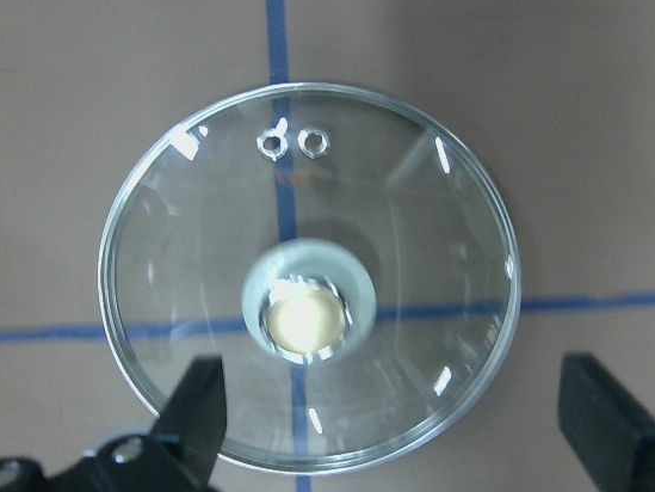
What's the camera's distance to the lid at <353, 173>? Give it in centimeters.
~29.4 cm
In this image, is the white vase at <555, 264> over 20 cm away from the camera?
can't see any white vase
